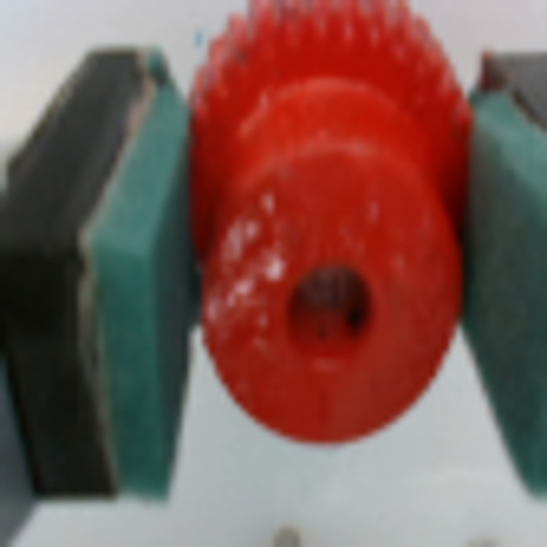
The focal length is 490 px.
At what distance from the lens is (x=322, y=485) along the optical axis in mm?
309

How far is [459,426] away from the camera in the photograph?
1.002ft

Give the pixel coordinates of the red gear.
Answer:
[315,237]

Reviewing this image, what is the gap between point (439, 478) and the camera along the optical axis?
31.9 centimetres

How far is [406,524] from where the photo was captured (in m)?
0.333

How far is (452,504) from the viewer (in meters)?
0.330

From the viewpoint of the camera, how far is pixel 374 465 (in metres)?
0.310

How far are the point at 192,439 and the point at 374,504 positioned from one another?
0.141 m

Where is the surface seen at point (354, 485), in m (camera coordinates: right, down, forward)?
(0.054, 0.143, 0.313)

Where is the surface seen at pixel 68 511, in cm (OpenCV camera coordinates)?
(-14.4, 16.4, 30.3)

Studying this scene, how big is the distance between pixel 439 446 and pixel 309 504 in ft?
0.319

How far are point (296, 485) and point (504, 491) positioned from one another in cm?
16.5

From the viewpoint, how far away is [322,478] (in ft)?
1.008

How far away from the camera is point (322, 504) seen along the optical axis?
314 millimetres

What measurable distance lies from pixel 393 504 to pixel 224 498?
12.2 cm
